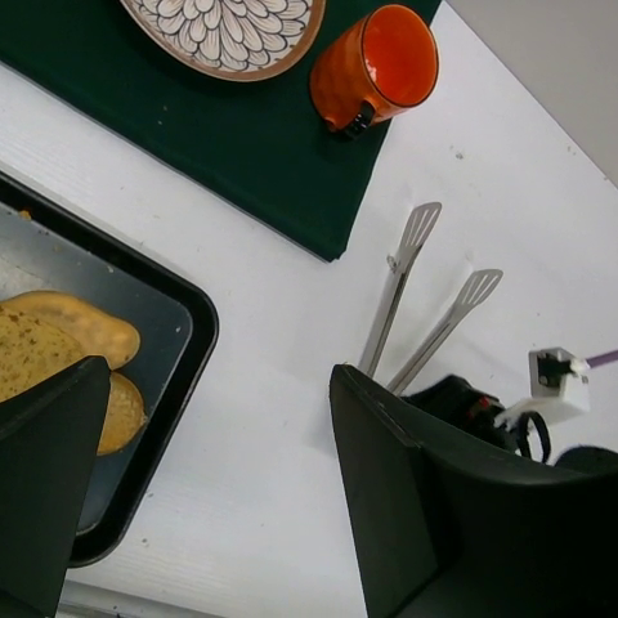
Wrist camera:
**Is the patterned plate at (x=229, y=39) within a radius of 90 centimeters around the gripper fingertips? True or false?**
True.

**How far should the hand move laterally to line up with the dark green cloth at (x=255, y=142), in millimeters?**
Right by 20 millimeters.

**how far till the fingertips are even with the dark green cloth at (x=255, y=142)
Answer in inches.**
12.9 inches.

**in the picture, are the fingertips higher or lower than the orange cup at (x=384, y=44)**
Lower.

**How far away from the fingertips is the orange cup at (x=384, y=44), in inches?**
16.7 inches.

